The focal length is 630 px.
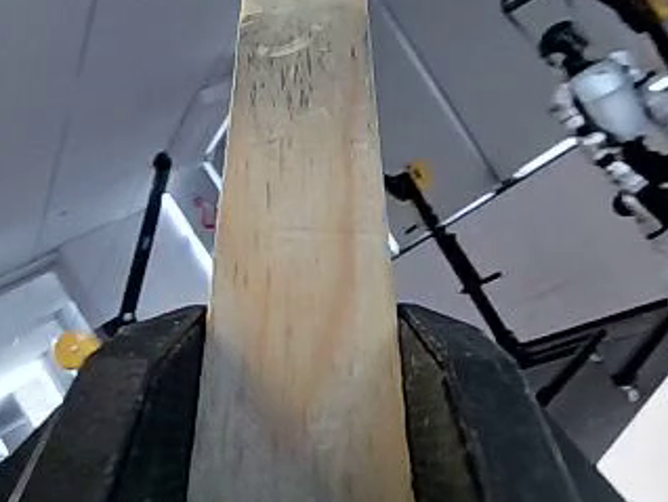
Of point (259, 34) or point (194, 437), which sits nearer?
point (194, 437)

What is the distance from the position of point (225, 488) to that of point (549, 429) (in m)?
0.037

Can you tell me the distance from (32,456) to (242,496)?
0.024 metres

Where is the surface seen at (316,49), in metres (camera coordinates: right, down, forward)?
(-0.004, -0.039, 0.124)

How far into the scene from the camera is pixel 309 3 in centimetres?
13.3

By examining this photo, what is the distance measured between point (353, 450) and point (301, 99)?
66mm

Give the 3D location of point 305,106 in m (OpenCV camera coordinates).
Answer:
(-0.005, -0.026, 0.115)

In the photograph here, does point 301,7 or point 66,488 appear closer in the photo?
point 66,488

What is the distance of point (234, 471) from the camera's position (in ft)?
0.245

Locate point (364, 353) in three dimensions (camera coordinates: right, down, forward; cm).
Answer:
(0.4, 1.4, 8.4)

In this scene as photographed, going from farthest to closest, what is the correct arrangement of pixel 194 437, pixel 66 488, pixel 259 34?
pixel 259 34
pixel 194 437
pixel 66 488

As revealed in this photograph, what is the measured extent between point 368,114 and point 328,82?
1.0 cm

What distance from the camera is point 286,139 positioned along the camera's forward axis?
0.110m

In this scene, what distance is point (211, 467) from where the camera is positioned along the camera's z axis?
7.5 cm

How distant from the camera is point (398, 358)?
84 mm

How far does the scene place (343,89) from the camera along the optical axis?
4.64 inches

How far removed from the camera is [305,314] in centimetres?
8.8

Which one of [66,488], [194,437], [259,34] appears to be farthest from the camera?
[259,34]

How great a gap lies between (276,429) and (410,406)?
0.017 meters

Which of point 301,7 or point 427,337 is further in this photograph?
point 301,7

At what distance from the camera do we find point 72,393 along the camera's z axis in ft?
0.224

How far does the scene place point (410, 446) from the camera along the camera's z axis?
0.076 m
